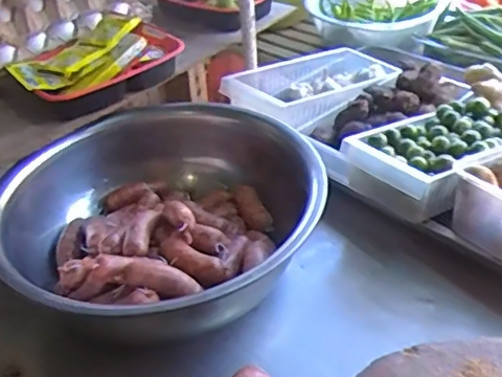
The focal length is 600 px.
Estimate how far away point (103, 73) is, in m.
0.803
